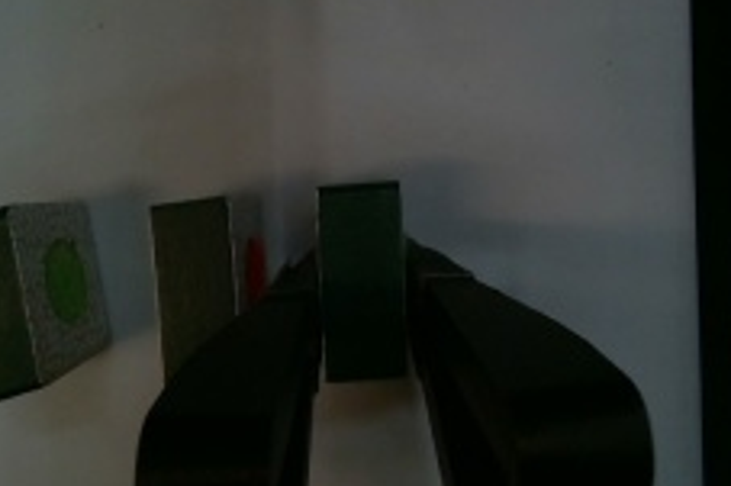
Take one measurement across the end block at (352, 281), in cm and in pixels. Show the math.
Real size ≈ 2.0 cm
Edges: (319, 283), (403, 280)
Size in pixels = sqrt((403 - 319)^2 + (283 - 280)^2) = 84 px
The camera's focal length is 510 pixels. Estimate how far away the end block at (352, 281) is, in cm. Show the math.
Distance from the camera = focal length * real size / size in pixels = 510 * 2.0 / 84 = 12.1 cm
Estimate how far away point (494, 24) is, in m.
0.154
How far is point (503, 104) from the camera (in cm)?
15.5
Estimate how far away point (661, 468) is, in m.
0.154
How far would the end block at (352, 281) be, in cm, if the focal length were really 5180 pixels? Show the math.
Distance from the camera = focal length * real size / size in pixels = 5180 * 2.0 / 84 = 123.3 cm
